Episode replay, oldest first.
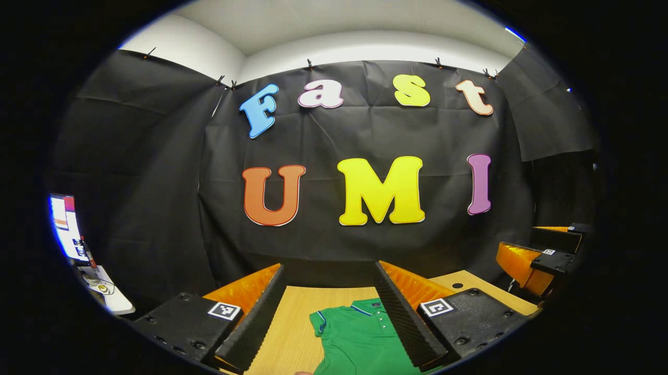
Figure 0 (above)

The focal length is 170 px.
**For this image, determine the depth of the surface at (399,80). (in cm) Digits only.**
57.4

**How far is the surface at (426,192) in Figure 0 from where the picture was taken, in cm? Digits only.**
55.4

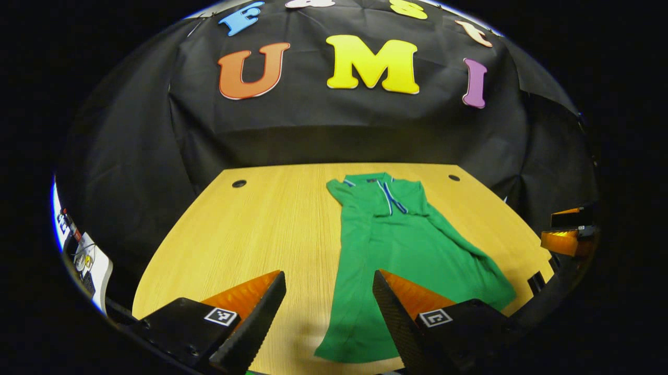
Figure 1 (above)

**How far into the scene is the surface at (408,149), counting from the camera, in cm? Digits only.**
57.2

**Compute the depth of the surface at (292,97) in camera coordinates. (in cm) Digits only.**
44.3

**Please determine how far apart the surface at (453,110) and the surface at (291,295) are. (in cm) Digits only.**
80.4

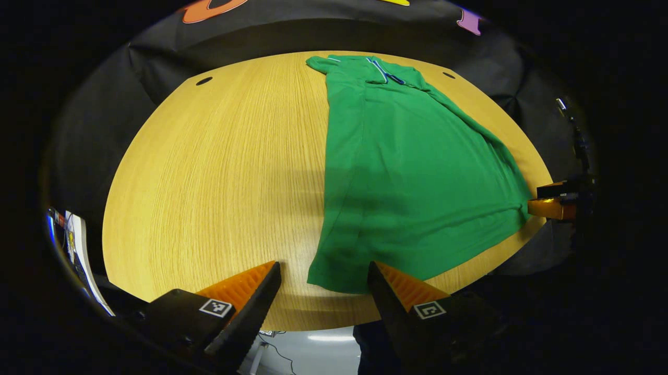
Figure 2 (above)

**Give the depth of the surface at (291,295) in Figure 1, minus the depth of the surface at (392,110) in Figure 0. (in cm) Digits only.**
-40.0

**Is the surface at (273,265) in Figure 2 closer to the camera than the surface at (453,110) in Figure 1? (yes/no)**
Yes

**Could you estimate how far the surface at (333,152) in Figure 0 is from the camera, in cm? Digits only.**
58.7

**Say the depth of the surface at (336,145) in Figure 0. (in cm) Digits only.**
58.8

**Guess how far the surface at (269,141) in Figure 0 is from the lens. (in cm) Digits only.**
60.8

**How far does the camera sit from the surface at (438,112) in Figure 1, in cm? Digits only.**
47.1

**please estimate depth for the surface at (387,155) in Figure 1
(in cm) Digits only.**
58.8

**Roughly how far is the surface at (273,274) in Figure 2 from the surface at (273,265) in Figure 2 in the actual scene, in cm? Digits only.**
1.1

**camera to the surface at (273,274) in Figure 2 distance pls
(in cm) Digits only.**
10.7

